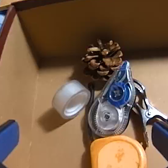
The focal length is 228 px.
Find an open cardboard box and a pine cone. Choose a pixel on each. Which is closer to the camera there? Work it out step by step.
Open cardboard box: at (142, 0), depth ≈ 24.0 cm
Pine cone: at (102, 58), depth ≈ 27.4 cm
Compare the depths: 24.0 < 27.4
Answer: open cardboard box
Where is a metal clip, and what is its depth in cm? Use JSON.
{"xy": [154, 112], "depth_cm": 24.2}
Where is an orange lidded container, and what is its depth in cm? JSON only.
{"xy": [117, 161], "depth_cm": 21.2}
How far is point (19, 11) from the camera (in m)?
0.25
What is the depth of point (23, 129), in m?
0.25
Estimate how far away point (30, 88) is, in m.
0.28
